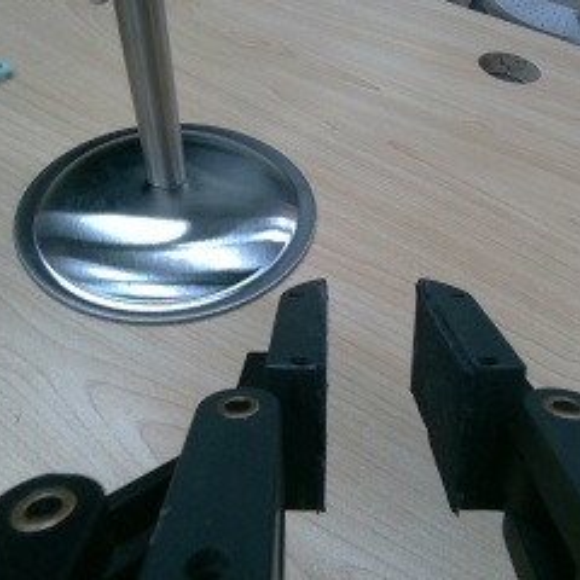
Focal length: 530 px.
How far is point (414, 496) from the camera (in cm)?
18.7
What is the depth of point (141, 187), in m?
0.256
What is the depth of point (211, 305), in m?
0.229
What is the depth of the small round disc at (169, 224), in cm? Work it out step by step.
True size ≈ 14.1 cm
Edge pixels: (15, 232), (312, 218)
Apparent size = √((312 − 15)² + (232 − 218)²) = 297 px
Depth = focal length × true size ÷ apparent size = 530 × 14.1 ÷ 297 = 25.2 cm
